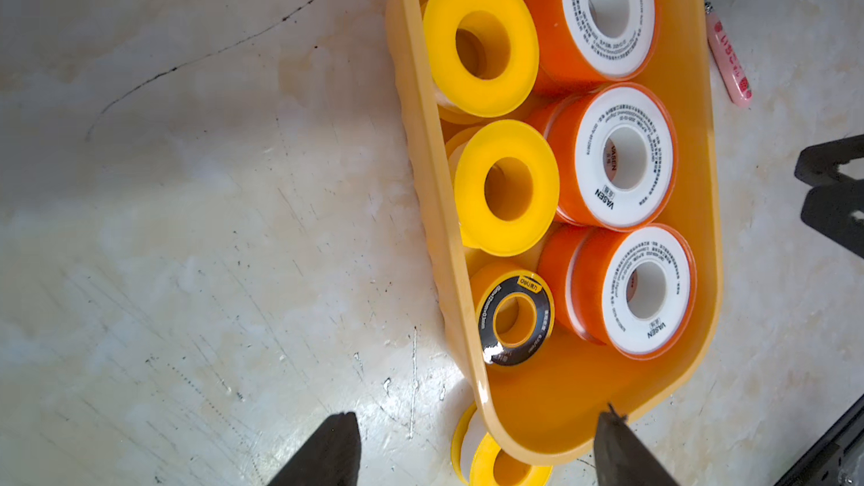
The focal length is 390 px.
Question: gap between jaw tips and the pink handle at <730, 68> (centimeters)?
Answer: Approximately 33.3 cm.

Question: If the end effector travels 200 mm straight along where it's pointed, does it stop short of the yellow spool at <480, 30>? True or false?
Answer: False.

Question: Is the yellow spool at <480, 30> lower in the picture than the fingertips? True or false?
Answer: False.

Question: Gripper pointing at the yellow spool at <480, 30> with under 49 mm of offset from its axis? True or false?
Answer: False.

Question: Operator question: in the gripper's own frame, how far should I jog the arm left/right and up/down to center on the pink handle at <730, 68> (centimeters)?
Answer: Right: 20.5 cm, then up: 5.2 cm.

